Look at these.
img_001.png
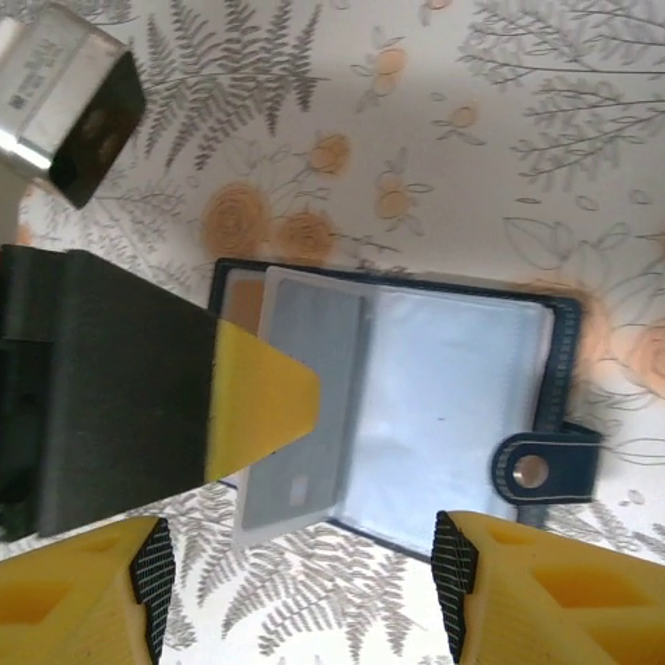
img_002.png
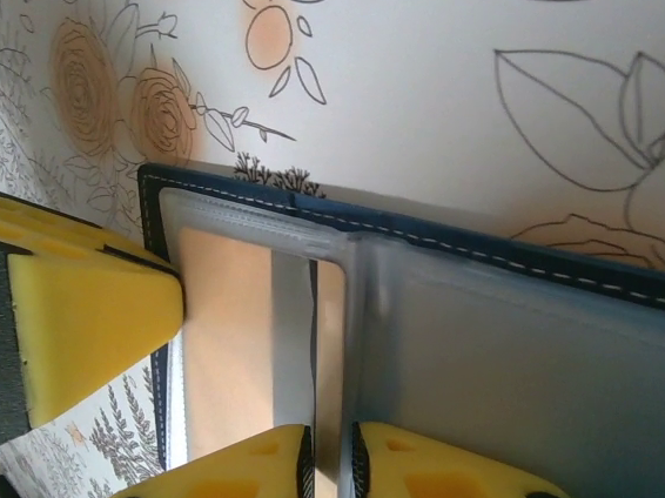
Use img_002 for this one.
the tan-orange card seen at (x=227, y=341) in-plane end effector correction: Left 26 millimetres; up 7 millimetres.
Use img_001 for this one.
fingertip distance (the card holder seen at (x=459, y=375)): 116 millimetres.
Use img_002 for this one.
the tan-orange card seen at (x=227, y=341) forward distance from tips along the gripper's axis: 27 millimetres.
